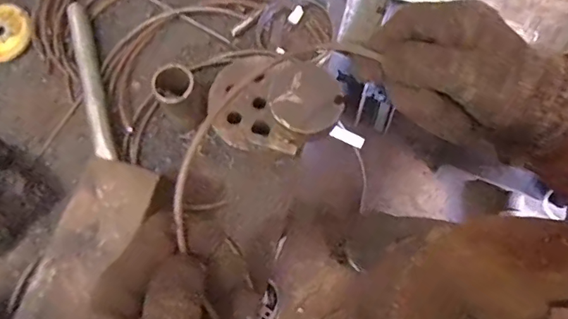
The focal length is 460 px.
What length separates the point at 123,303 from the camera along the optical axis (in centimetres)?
25.8

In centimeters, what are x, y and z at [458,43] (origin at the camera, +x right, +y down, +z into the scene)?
(11.9, -7.9, 31.6)

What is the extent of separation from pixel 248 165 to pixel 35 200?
217 millimetres

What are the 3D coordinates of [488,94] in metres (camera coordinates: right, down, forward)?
(0.135, -0.043, 0.305)

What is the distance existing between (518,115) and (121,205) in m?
0.300

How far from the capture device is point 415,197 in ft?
4.329

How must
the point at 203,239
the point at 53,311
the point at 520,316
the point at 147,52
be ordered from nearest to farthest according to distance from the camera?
the point at 520,316 < the point at 53,311 < the point at 203,239 < the point at 147,52

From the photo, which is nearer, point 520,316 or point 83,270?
point 520,316

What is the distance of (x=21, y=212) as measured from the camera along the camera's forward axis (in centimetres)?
45.8

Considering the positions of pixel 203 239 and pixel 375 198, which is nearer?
pixel 203 239

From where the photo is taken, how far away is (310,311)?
1274 millimetres

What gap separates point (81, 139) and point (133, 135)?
58mm

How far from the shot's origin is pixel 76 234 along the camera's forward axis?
1.183ft

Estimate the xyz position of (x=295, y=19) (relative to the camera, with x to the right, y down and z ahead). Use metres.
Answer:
(0.014, -0.168, 0.555)

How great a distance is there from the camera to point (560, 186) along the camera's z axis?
14.82 inches

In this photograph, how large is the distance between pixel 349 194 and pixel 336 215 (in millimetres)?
70

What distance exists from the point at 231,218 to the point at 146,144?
0.422ft

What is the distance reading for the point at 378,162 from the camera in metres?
1.299

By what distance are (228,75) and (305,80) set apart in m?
0.090

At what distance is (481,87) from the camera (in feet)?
0.998

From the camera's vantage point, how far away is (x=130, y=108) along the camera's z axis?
523 millimetres

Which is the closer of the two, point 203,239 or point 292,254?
point 203,239

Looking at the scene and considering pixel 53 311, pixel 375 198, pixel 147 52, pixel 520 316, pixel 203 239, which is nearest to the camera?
pixel 520 316
